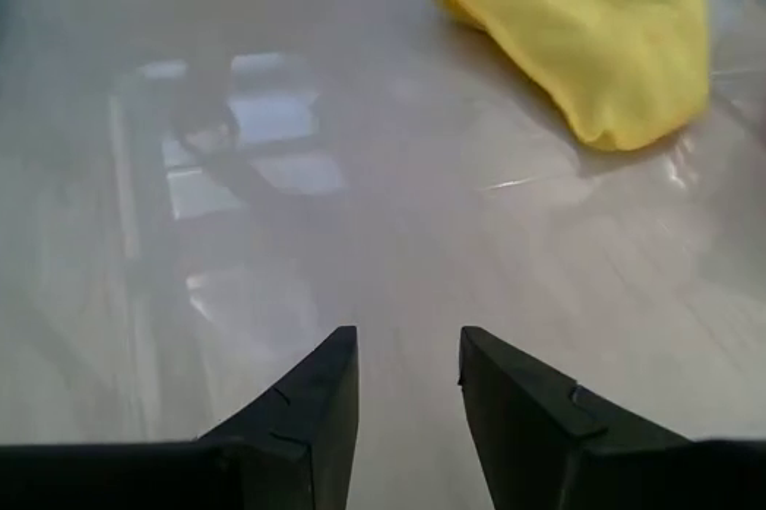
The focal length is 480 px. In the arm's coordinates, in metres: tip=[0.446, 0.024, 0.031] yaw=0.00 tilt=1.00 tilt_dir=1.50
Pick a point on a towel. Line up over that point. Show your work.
Towel: at (613, 53)
Where the gripper would land: (391, 401)
Error right in the picture ≈ 0.103 m
Error up in the picture ≈ 0.160 m
Picture right, in the arm's axes = (cos(yaw), sin(yaw)) = (cos(0.00), sin(0.00)) = (1.000, 0.000)
Picture up, in the arm's axes = (-sin(yaw), cos(yaw)) = (0.000, 1.000)
Move = error right × picture right + error up × picture up = 0.103 × (1.000, 0.000) + 0.160 × (0.000, 1.000) = (0.103, 0.160) m
Goal = tip + move = (0.446, 0.024) + (0.103, 0.160) = (0.549, 0.184) m
Length of the move = √(0.103² + 0.160²) = 0.190 m
Lined up before moving (within 0.02 m)? 0.190 ≥ 0.02, so no
